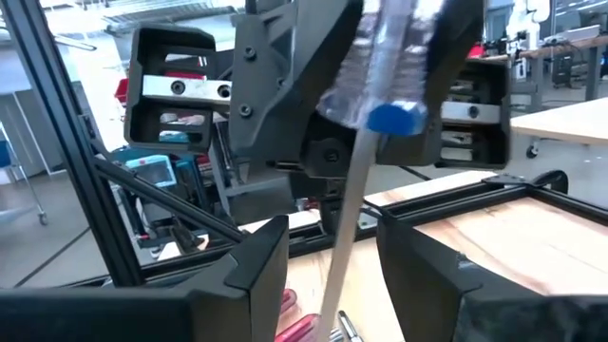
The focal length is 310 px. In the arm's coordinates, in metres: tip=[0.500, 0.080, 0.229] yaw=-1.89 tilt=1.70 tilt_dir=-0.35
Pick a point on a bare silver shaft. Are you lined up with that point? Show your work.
Bare silver shaft: pixel (366, 142)
Where the gripper would land if lowered straight down: (335, 225)
Offset right in the picture ≈ 0.015 m
Offset up in the picture ≈ -0.005 m, after correcting for the viewing angle (in raw pixels, the point is above the landing spot)
Picture right, in the arm's axes = (cos(yaw), sin(yaw)) = (cos(-1.89), sin(-1.89)) = (-0.314, -0.949)
Picture up, in the arm's axes = (-sin(yaw), cos(yaw)) = (0.949, -0.314)
Move = offset right × picture right + offset up × picture up = 0.015 × (-0.314, -0.949) + (-0.005) × (0.949, -0.314) = (-0.009, -0.013) m
New position = tip + move = (0.500, 0.080) + (-0.009, -0.013) = (0.491, 0.067) m
Length of the move = √((-0.009)² + (-0.013)²) = 0.016 m
Lined up (within 0.02 m)? 0.016 < 0.02, so yes
